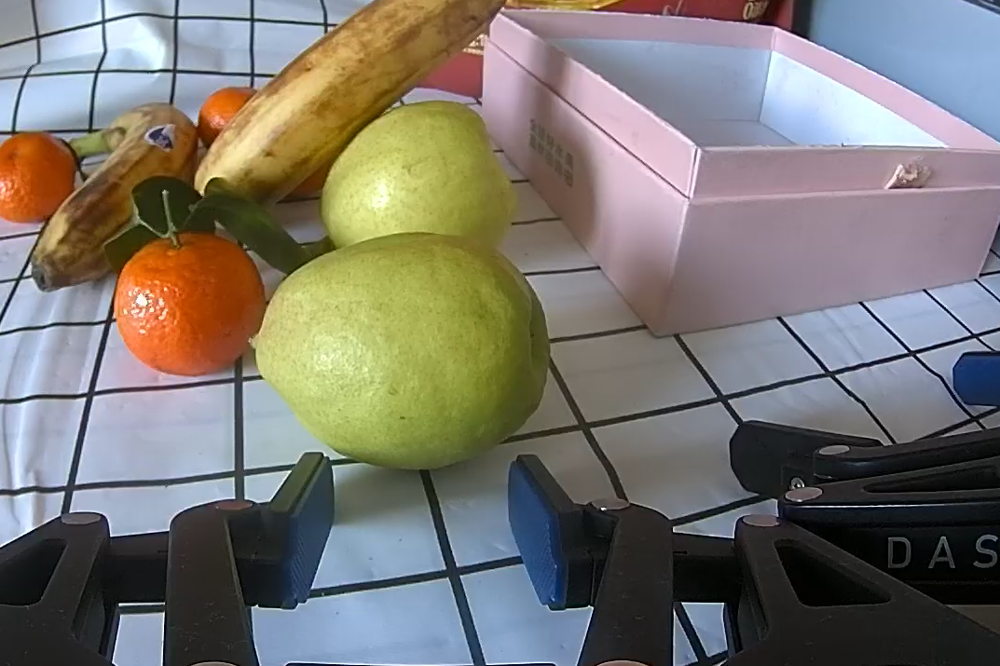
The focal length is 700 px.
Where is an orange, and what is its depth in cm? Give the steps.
Position in the image: (189, 301)
Opposite edges: (171, 240), (209, 372)
Apparent size = √((209 − 171)² + (372 − 240)²) = 137 px
True size ≈ 4.0 cm
Depth = focal length × true size / apparent size = 700 × 4.0 / 137 = 20.4 cm
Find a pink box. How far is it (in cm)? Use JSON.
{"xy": [738, 174], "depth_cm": 19.3}
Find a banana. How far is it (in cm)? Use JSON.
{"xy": [293, 129], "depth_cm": 21.9}
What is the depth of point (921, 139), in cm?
27.4
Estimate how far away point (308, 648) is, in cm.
13.4
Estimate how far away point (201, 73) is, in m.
0.380
